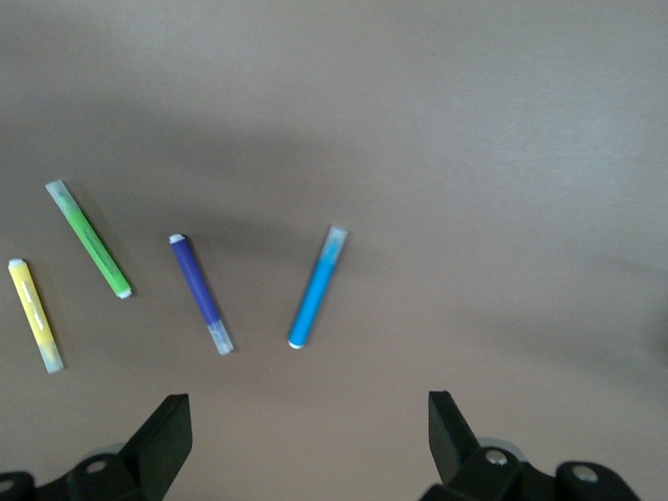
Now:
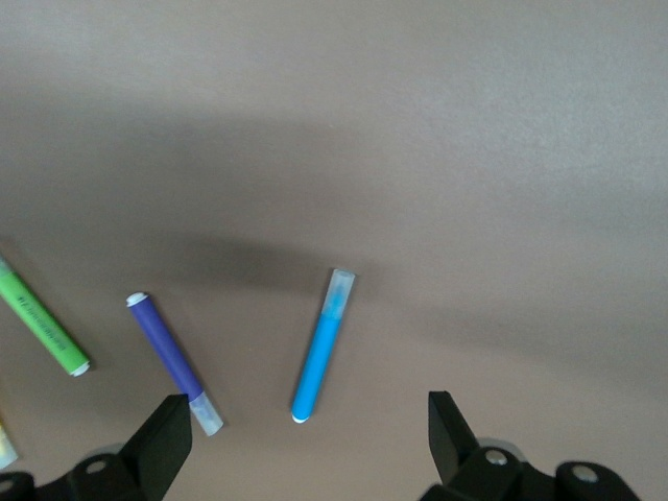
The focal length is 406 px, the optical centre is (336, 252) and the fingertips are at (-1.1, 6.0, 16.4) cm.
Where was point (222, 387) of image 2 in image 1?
[236, 316]
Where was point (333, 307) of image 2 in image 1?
[329, 255]
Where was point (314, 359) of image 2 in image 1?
[311, 295]
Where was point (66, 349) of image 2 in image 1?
[115, 275]
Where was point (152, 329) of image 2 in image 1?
[186, 264]
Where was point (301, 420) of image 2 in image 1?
[296, 346]
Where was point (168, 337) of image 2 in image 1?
[198, 272]
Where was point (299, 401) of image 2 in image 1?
[295, 331]
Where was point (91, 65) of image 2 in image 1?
[164, 58]
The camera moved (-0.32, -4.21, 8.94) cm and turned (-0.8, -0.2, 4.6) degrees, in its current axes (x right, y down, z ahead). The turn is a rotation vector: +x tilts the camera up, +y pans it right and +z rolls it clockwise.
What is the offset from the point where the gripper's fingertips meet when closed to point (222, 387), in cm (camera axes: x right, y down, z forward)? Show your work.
Same point in image 1: (236, 316)
Lens distortion: small
Without the rotation = (236, 316) rotated by (0.8, 0.2, -4.6) degrees = (243, 318)
Parallax in y = 318 - 387 = -69 px
Pixels from centre = 318 - 252 = 66 px
Depth = (focal length * move down - pixels from centre * move ahead) / parallax = (406 * (-4.21) - 66 * 8.94) / (-69) = (-1709.26 - 590.04) / (-69) = -2299.3 / (-69) = 33.3 cm
Right of the camera = (x - centre x) * depth / focal length = (222 - 336) * 33.3 / 406 = -9.4 cm
Down from the camera = (y - centre y) * depth / focal length = (387 - 252) * 33.3 / 406 = 11.1 cm
Offset = (right, down, depth) - fingertips = (-9.4, 11.1, 33.3) - (-1.1, 6.0, 16.4) = (-8.3, 5.1, 16.9) cm
Is that point where the fingertips would close? no
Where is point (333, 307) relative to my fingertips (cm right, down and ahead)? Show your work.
Same point in image 1: (329, 255)
Lens distortion: small
Without the rotation = (329, 255) rotated by (0.8, 0.2, -4.6) degrees = (330, 250)
Parallax in y = 250 - 307 = -57 px
Pixels from centre = 250 - 252 = -2 px
Depth = (focal length * move down - pixels from centre * move ahead) / parallax = (406 * (-4.21) - (-2) * 8.94) / (-57) = (-1709.26 - (-17.88)) / (-57) = -1691.38 / (-57) = 29.7 cm
Right of the camera = (x - centre x) * depth / focal length = (333 - 336) * 29.7 / 406 = -0.2 cm
Down from the camera = (y - centre y) * depth / focal length = (307 - 252) * 29.7 / 406 = 4.0 cm
Offset = (right, down, depth) - fingertips = (-0.2, 4.0, 29.7) - (-1.1, 6.0, 16.4) = (0.9, -2.0, 13.3) cm
Is that point where the fingertips would close? no
